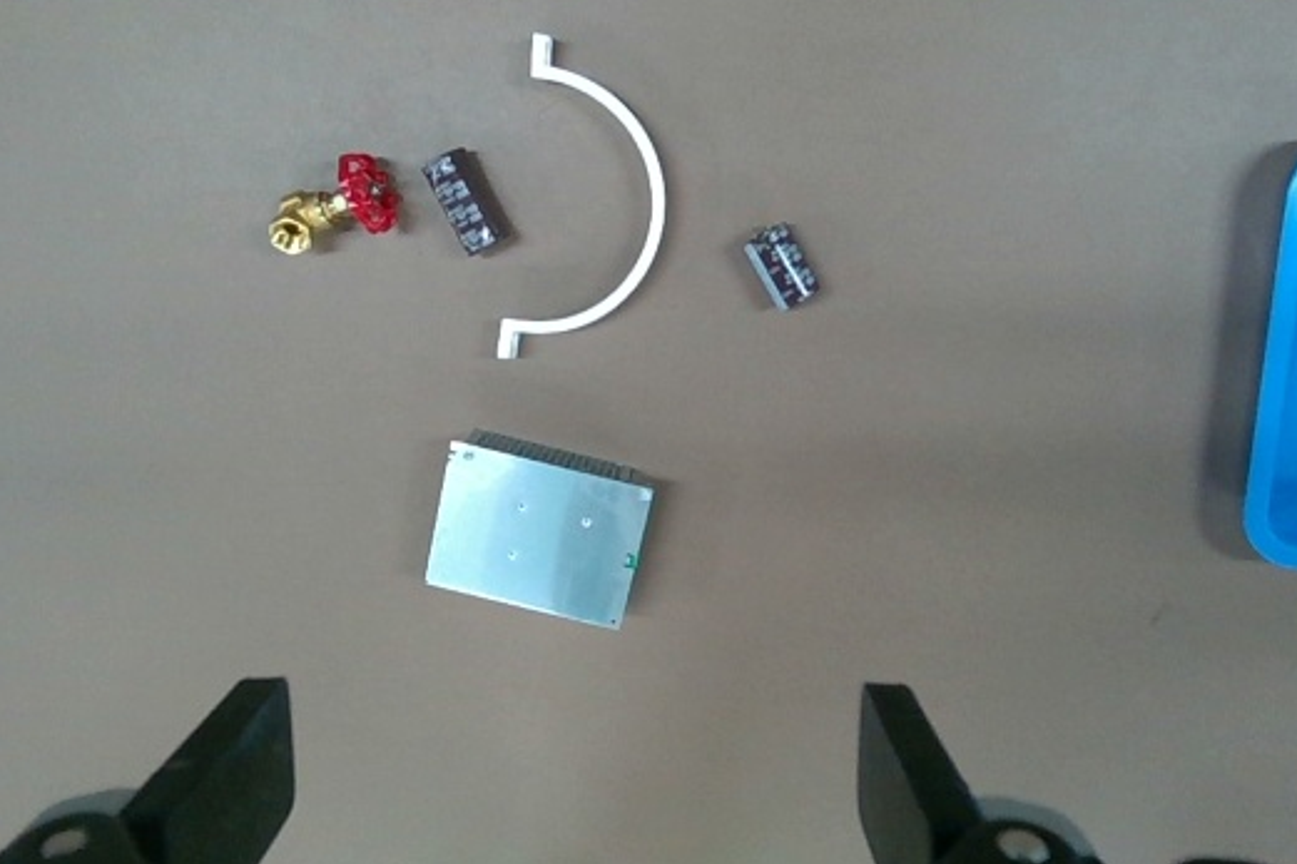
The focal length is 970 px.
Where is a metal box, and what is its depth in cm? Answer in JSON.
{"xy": [541, 524], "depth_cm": 61.1}
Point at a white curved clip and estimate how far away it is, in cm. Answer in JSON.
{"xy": [541, 68], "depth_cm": 57.7}
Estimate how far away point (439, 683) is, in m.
0.68
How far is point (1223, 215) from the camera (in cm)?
58.6
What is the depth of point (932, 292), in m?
0.61
